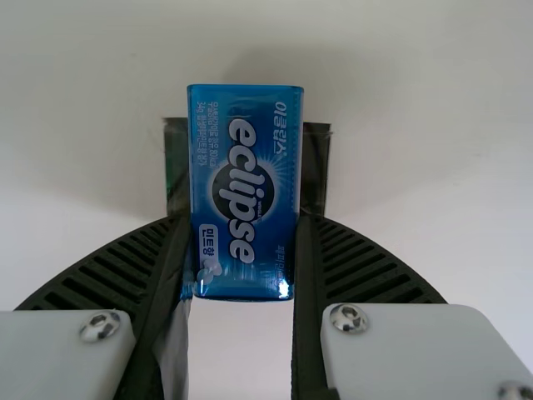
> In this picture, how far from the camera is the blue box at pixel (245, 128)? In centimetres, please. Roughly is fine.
11 centimetres, roughly.
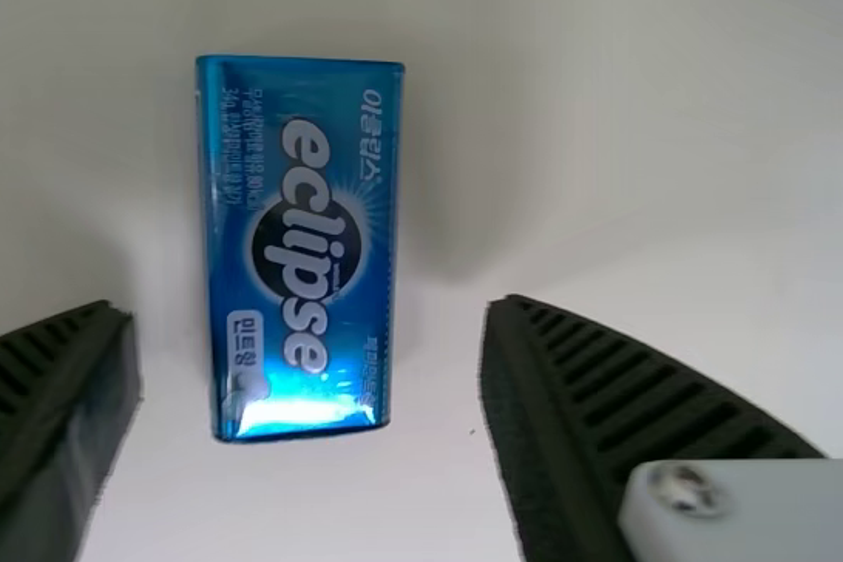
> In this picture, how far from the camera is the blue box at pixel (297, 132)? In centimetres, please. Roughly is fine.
11 centimetres, roughly.
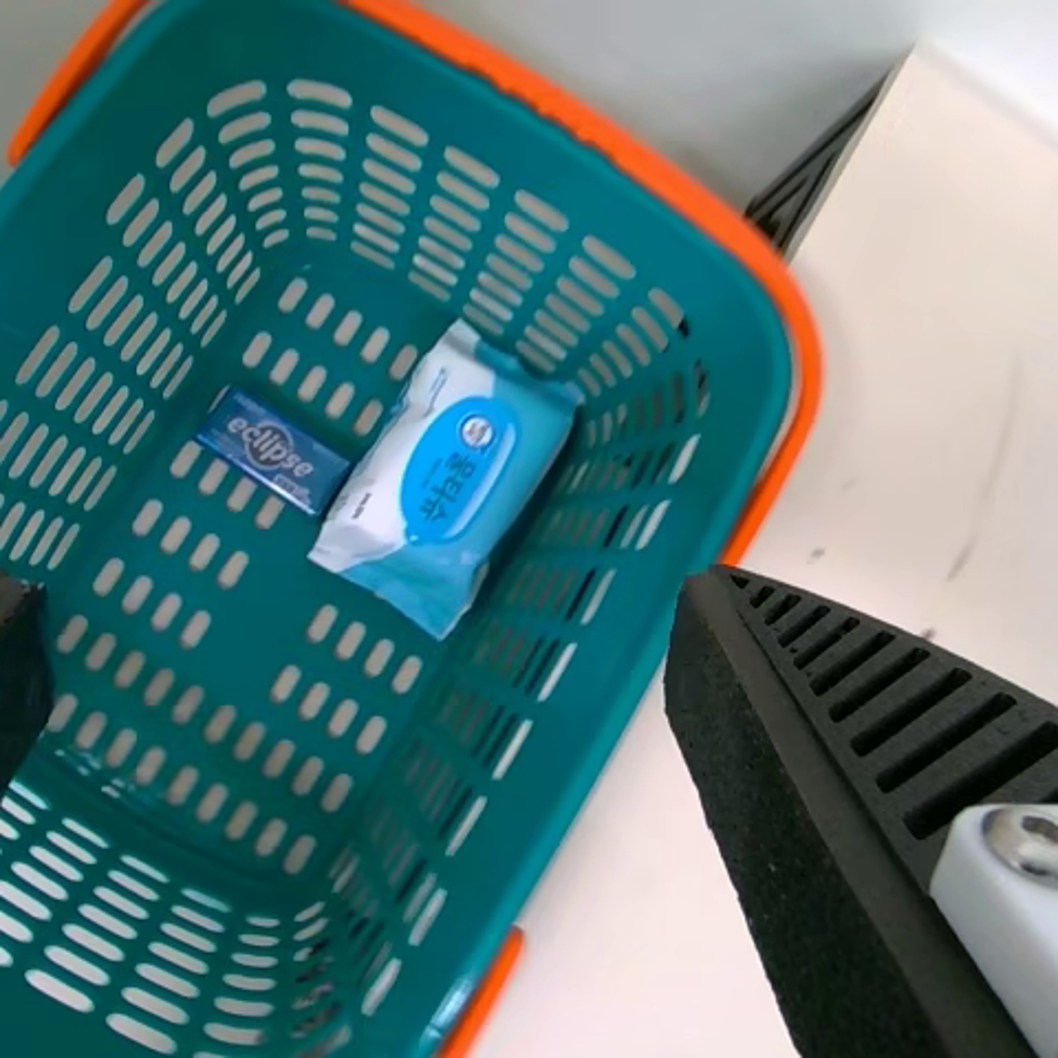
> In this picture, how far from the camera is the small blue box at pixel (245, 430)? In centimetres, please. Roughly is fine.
45 centimetres, roughly.
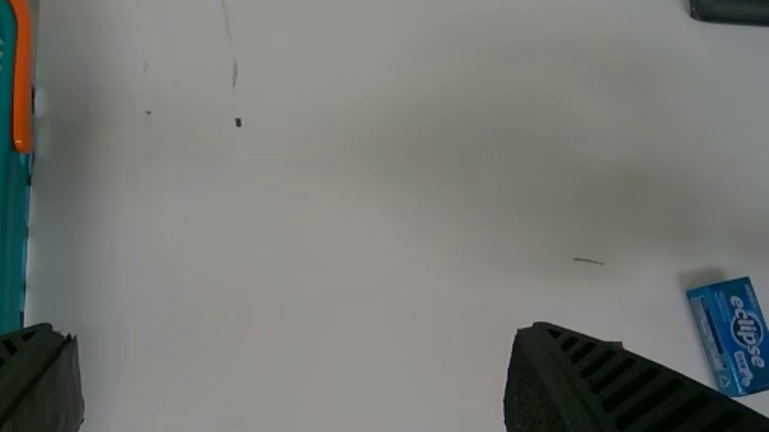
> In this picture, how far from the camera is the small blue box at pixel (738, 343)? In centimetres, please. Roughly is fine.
39 centimetres, roughly.
